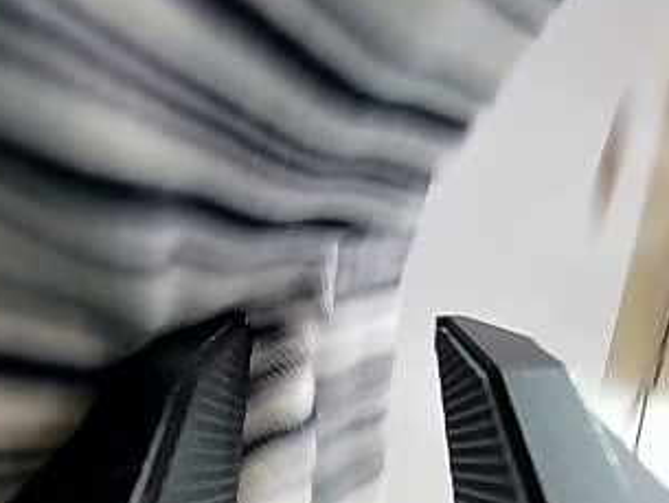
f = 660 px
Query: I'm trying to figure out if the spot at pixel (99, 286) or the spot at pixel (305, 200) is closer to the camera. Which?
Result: The spot at pixel (99, 286).
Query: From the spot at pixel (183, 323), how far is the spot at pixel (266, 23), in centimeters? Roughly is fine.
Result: 4cm.
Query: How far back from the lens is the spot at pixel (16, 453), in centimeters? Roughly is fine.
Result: 7cm.
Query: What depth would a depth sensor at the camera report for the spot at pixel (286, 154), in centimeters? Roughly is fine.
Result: 9cm.
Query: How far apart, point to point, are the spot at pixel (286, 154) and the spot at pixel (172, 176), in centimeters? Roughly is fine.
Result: 2cm.
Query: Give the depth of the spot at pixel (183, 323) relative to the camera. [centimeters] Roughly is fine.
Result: 8cm.
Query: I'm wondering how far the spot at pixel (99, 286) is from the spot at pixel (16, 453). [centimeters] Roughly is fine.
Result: 2cm.
